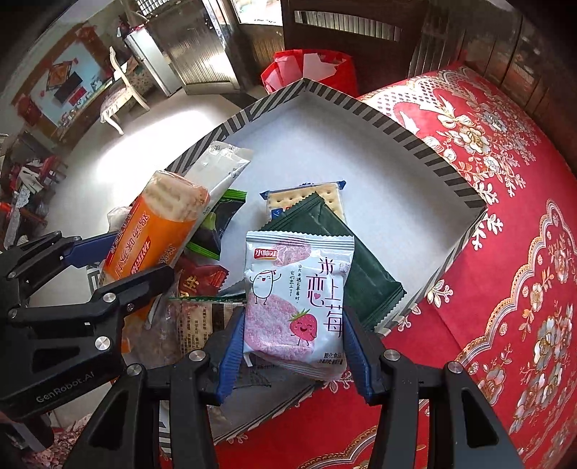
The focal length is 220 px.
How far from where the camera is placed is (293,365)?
0.344 ft

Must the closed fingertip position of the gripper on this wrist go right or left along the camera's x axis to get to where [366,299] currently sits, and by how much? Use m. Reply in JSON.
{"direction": "right", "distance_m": 0.045}

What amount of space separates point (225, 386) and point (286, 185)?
0.17m

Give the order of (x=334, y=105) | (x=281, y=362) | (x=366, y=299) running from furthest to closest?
1. (x=334, y=105)
2. (x=366, y=299)
3. (x=281, y=362)

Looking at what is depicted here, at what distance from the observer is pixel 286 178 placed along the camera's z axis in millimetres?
193

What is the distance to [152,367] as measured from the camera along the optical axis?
0.13 metres

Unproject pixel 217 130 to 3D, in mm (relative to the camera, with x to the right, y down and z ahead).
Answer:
(-72, -124, 186)

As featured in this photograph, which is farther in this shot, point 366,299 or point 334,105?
point 334,105

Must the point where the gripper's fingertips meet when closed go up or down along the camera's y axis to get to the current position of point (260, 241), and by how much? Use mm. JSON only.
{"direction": "up", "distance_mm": 45}

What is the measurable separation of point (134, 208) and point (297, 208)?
11.4 centimetres

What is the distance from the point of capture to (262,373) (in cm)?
14.2

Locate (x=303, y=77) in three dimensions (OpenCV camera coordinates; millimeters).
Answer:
(37, -496, 467)

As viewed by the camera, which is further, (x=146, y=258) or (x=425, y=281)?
(x=425, y=281)

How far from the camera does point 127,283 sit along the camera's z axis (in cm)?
9.3

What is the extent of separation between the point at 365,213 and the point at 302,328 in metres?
0.11

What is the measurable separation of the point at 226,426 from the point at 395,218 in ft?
0.71

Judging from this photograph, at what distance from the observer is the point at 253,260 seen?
4.82 inches

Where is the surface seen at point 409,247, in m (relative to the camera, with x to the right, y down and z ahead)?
(0.093, -0.007, 0.156)

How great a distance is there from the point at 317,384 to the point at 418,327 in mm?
89

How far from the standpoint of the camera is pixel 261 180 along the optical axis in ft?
0.65

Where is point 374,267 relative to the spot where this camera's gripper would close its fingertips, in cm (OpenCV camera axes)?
(5.1, -2.9, 0.1)

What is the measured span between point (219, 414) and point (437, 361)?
0.17 meters

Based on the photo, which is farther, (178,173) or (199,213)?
(178,173)

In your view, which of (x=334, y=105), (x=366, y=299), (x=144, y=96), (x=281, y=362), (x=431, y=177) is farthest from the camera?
(x=144, y=96)

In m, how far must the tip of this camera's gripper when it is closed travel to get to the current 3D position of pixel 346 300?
0.03

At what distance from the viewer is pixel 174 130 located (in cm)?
145.7

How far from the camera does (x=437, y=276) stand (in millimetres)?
118
